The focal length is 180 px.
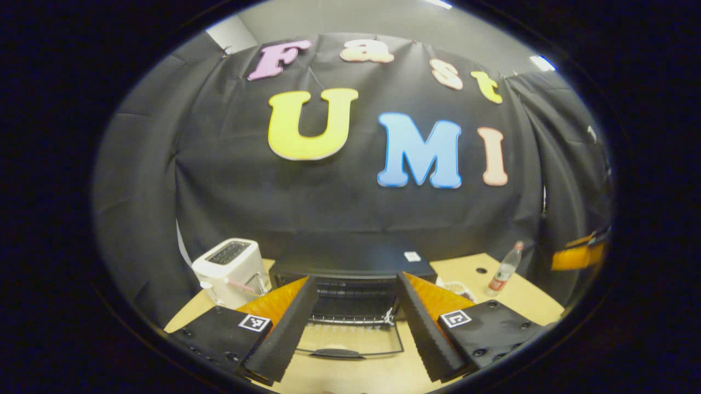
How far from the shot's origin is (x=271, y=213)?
24.37 inches

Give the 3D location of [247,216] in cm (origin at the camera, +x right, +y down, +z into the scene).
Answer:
(-41.9, 7.7, 61.6)

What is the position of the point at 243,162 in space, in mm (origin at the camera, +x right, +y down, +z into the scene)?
(-417, -165, 572)

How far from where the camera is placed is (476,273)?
0.518m

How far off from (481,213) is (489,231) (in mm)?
146

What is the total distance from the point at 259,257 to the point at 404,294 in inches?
20.04

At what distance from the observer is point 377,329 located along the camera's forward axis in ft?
1.064

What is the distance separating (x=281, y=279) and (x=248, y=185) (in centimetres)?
45.4

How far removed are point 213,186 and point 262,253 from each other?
0.392 metres

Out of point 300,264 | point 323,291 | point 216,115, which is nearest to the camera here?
point 300,264

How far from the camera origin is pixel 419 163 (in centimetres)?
60.8

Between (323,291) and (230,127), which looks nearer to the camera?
(323,291)

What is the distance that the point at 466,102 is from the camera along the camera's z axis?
1.844 feet

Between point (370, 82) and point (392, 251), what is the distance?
0.703 meters

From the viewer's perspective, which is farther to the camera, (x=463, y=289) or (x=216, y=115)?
(x=216, y=115)

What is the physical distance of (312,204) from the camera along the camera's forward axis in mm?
621

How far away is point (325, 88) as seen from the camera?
55.4cm

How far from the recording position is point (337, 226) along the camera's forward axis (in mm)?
642

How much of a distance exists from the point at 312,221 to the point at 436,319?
1.962 ft

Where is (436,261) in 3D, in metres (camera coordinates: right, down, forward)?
(0.378, 0.311, 0.676)

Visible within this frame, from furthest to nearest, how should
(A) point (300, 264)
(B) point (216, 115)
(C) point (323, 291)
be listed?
(B) point (216, 115), (C) point (323, 291), (A) point (300, 264)

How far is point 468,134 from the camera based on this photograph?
1.918 feet

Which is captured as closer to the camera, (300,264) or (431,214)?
(300,264)
